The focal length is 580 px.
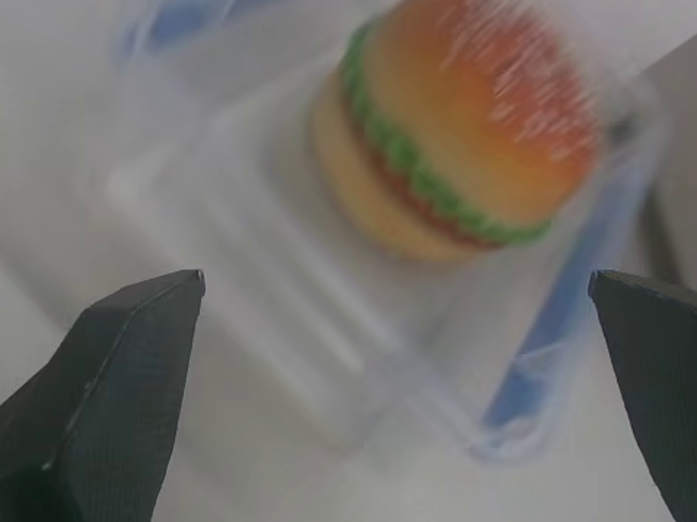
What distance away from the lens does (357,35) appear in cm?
20.3

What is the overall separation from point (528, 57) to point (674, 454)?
144 mm

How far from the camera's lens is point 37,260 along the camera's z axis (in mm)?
156

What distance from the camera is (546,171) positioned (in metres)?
0.184

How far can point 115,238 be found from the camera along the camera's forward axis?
16.8cm

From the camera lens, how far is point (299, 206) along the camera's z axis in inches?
7.90

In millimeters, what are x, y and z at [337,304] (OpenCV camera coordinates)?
(-4, 14, 193)

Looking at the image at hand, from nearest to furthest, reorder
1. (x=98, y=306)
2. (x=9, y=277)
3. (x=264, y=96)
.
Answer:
(x=98, y=306)
(x=9, y=277)
(x=264, y=96)

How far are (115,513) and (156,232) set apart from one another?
118mm

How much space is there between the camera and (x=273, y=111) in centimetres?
21.0

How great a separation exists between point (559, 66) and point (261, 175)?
108mm

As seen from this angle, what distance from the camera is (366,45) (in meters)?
0.195

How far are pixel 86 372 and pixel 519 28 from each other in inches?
6.94

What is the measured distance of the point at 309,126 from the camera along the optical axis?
0.706 feet

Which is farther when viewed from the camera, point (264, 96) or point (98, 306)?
point (264, 96)

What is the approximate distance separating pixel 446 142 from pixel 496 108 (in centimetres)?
1.9

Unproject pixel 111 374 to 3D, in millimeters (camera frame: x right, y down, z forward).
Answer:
(-27, 13, 66)

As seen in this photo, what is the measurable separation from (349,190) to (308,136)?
0.090 ft

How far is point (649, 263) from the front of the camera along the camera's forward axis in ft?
0.849

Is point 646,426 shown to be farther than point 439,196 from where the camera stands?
No

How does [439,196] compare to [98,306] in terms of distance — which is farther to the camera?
[439,196]

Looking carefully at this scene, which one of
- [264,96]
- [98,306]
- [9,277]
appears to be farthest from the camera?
[264,96]

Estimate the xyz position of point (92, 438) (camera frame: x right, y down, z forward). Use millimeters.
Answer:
(-27, 19, 62)
